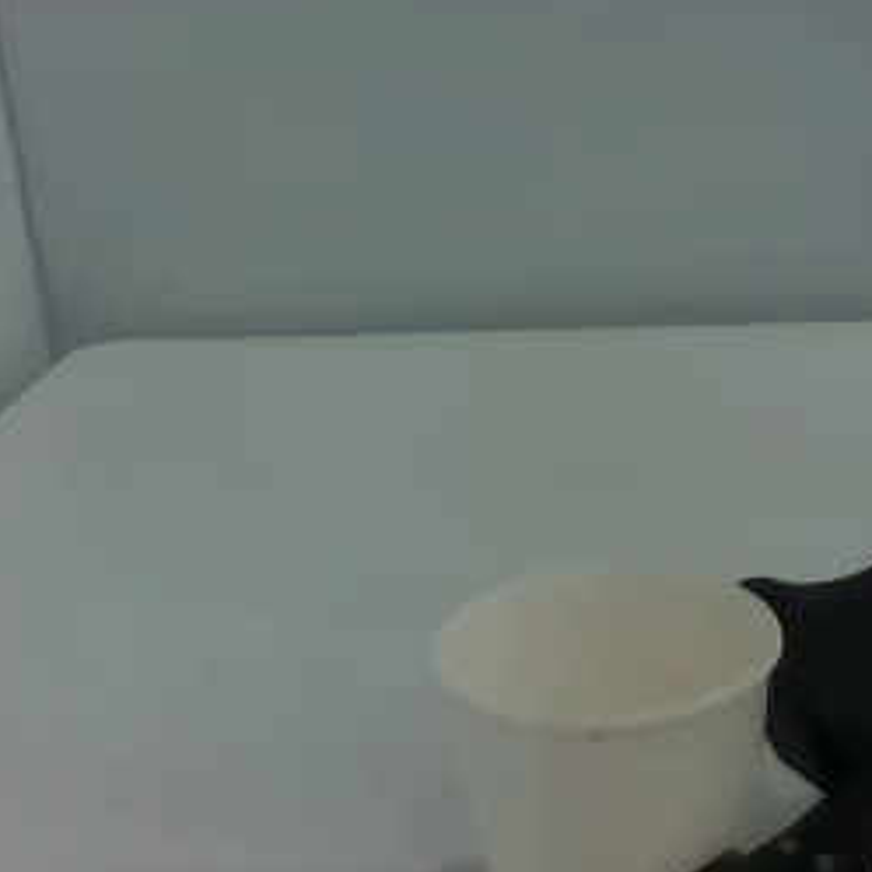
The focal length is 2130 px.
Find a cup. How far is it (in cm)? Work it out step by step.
Pixel: (611, 789)
Endpoints: (471, 803), (754, 803)
Apparent span = 754 - 471 = 283 px
Real span ≈ 5.7 cm
Depth = focal length × real span / apparent span = 2130 × 5.7 / 283 = 42.9 cm
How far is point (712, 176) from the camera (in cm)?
86.7
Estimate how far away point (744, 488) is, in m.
0.73
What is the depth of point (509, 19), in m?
0.86
